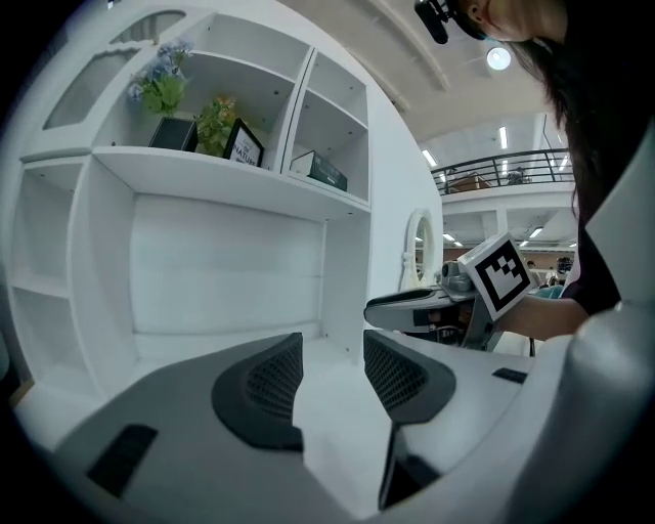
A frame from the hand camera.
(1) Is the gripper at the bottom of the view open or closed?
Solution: It is open
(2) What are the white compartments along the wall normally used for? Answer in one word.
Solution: Storage
(3) How far is point [330, 238] located from the spot at [325, 171]? In inches, please. Format: JSON
Solution: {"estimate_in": 11.6}
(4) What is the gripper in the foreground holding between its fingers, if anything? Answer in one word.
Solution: Nothing
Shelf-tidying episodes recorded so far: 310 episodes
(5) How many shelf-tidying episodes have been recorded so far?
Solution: So far, 310 episodes have been recorded.
